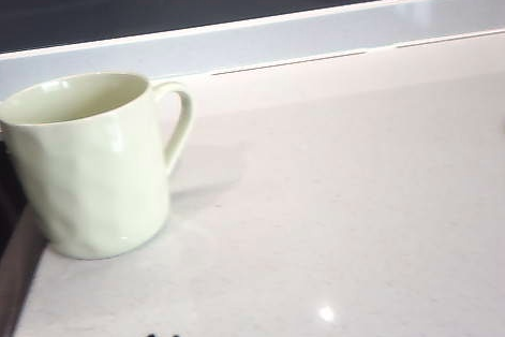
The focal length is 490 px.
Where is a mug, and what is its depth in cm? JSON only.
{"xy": [92, 163], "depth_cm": 26.1}
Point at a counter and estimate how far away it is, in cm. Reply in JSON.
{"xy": [344, 233], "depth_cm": 28.8}
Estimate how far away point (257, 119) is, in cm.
45.9
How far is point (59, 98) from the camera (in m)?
0.317
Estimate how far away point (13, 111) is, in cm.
29.0
